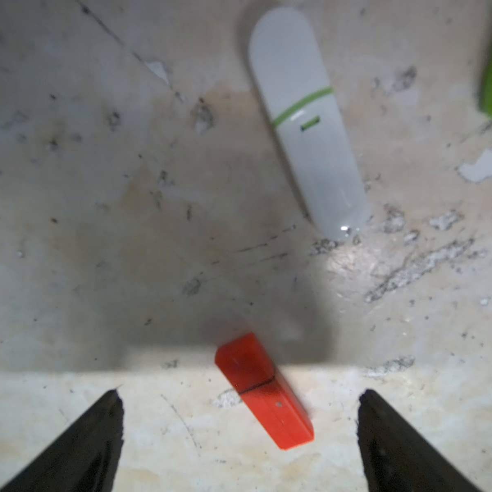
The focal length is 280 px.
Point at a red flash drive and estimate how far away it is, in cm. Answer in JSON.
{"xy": [243, 361], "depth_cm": 10.3}
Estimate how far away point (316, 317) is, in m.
0.10
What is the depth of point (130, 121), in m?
0.08
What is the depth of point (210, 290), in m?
0.10
